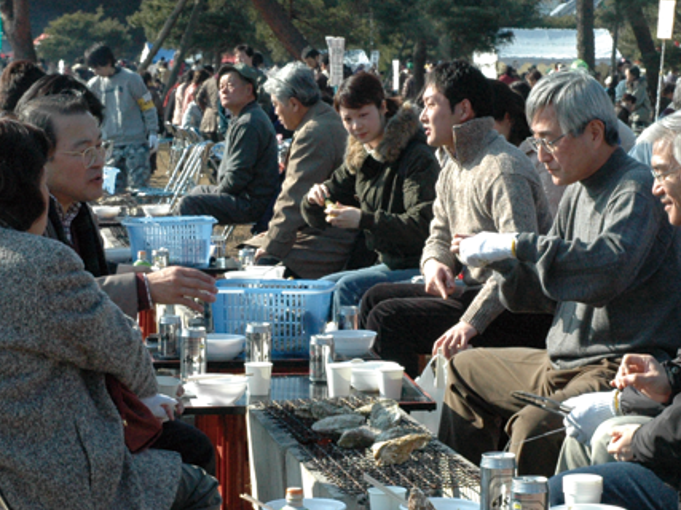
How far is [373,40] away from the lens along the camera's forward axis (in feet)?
86.7

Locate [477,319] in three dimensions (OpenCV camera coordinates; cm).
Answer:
(49, 23, 450)

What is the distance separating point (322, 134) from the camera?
6724 mm

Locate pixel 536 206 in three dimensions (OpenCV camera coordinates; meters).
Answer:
(0.74, -0.18, 4.71)

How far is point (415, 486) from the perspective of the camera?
2.88 m

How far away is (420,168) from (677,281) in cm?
208

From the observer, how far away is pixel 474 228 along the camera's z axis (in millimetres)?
4747

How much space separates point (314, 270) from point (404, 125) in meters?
1.19

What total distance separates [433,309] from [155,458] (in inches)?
91.0

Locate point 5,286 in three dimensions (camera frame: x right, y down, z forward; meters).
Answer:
(-0.67, 0.06, 2.55)

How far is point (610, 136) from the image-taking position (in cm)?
378

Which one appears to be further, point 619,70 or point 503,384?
point 619,70

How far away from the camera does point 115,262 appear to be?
224 inches

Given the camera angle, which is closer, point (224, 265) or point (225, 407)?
point (225, 407)

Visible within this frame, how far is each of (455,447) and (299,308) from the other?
71cm

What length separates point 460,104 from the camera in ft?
16.0

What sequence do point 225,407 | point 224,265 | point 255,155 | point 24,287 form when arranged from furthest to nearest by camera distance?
point 255,155 → point 224,265 → point 225,407 → point 24,287

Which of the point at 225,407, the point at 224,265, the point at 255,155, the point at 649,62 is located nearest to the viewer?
the point at 225,407

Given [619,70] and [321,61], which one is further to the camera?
[619,70]

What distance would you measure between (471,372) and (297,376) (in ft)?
1.90

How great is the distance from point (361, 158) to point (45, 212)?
314 centimetres

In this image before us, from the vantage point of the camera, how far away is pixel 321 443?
3.29m

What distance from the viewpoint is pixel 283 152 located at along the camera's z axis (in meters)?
12.0
